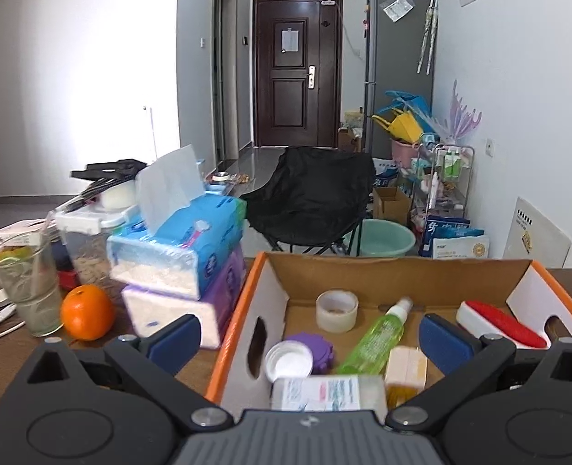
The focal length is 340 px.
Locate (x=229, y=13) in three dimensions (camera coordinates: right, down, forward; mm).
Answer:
(-690, -2487, 3305)

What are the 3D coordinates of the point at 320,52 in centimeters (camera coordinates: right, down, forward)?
(41.0, -234.4, 400.7)

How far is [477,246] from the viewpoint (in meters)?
1.470

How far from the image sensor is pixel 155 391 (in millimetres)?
68

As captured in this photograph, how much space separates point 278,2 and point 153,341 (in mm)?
4748

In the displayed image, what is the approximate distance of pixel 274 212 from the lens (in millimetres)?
1545

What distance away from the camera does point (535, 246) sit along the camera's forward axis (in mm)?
1051

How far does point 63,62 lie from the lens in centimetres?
227.4

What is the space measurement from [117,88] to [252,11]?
8.158 feet

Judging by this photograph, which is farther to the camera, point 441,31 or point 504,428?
point 441,31

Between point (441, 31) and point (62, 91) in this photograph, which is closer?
point (441, 31)

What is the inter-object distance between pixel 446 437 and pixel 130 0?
2.974 m

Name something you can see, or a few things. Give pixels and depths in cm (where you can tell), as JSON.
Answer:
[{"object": "glass", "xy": [28, 289]}, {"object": "tape roll", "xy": [336, 309], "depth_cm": 36.9}, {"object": "yellow block", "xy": [406, 367], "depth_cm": 24.9}, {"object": "box stand stacked tissue packs", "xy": [184, 257], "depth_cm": 28.7}, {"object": "black chair", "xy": [312, 197], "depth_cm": 160.6}, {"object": "lidded container", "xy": [83, 243], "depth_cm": 35.2}]

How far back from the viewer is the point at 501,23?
1.204 metres

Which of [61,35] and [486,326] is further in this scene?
[61,35]

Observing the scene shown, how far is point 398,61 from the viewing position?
2449 millimetres

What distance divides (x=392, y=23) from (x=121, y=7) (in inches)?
85.88

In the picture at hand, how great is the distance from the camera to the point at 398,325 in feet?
1.023
